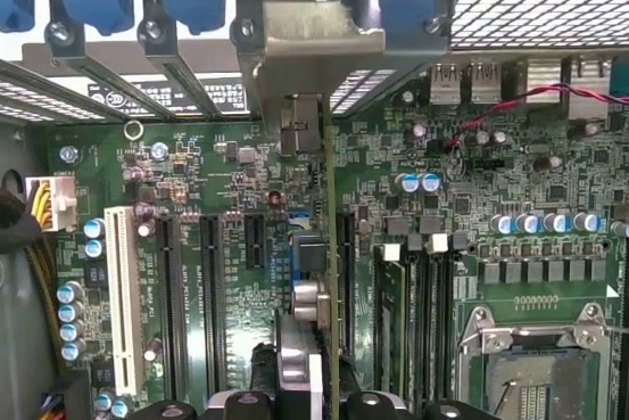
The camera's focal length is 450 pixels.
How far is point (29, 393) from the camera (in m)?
0.197
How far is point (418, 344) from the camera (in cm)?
21.5
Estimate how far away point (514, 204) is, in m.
0.212
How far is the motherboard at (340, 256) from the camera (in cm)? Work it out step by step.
True size ~ 26.7 cm
Edges: (70, 231), (623, 283)
Apparent size = sqrt((623 - 70)**2 + (283 - 231)**2) = 555 px
Depth = focal length * true size / apparent size = 450 * 26.7 / 555 = 21.6 cm
